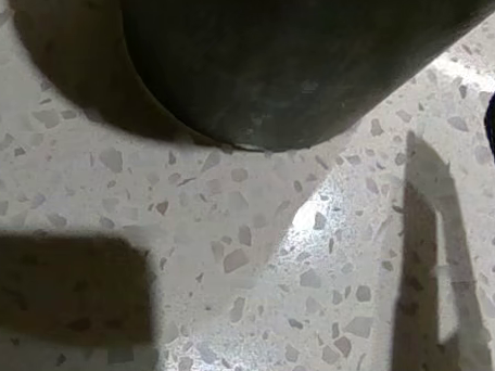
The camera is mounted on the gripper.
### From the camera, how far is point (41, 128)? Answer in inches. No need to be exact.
6

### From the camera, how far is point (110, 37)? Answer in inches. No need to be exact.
6

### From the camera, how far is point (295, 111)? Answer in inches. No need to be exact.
5

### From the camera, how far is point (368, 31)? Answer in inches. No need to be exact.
4

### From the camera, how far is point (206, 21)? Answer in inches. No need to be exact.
4

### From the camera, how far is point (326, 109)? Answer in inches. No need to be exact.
5

